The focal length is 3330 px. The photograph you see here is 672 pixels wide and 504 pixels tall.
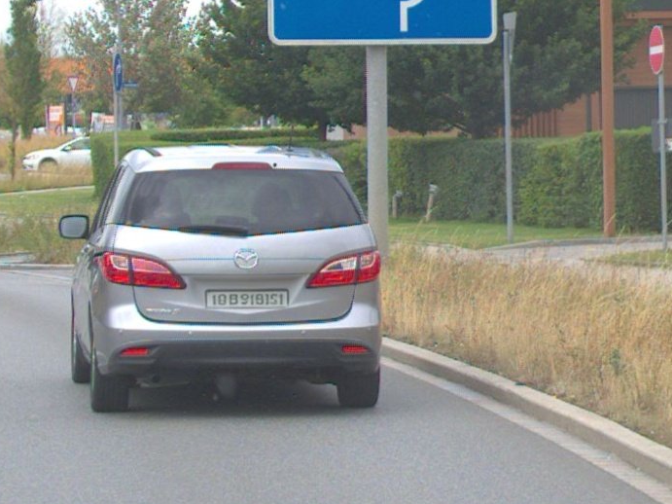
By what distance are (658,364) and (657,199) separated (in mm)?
31399

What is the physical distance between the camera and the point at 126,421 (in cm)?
1963

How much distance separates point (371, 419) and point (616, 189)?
32.8m

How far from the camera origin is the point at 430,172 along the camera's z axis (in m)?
60.2

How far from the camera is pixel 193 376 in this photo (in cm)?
1929

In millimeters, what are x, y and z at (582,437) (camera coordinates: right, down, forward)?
(1367, 1025, 18508)

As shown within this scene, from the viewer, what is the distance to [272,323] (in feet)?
62.6

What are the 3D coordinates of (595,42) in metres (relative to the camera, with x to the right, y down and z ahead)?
(4.38, -3.52, 56.11)

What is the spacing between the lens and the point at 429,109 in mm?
57261

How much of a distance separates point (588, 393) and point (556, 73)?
3717cm

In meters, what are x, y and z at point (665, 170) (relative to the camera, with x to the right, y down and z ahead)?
(4.86, -1.19, 49.04)

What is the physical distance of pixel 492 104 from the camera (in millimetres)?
56236

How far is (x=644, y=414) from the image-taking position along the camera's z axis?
59.1 feet

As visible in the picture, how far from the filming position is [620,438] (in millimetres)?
17364

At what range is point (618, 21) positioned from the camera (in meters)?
56.3

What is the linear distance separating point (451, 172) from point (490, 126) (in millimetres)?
1369
